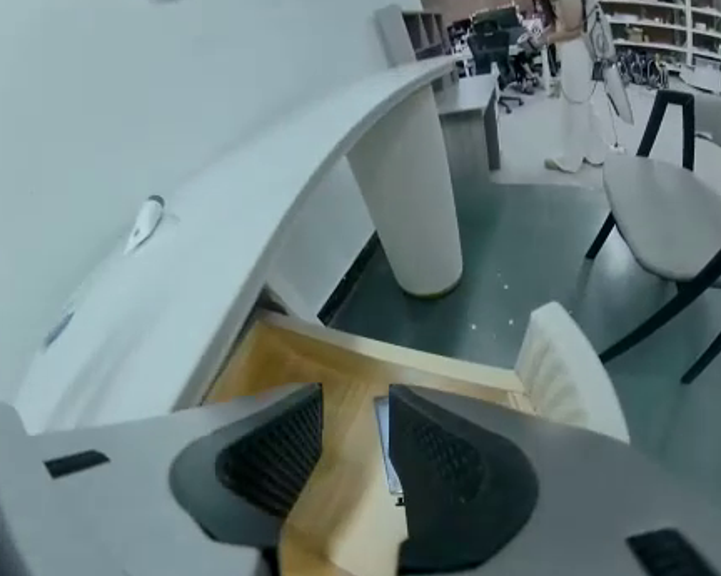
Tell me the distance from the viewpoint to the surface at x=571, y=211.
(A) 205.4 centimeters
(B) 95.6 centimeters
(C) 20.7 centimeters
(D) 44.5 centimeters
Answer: (B)
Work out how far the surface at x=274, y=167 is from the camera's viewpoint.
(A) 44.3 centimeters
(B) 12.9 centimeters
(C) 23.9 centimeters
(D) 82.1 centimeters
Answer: (C)
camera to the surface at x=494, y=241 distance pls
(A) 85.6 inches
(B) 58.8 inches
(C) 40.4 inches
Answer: (C)
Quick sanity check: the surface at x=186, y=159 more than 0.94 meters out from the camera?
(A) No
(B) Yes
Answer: (A)
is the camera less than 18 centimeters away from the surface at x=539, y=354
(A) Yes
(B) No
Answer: (A)
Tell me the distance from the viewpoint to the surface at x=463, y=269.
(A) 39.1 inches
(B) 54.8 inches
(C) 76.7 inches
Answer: (A)
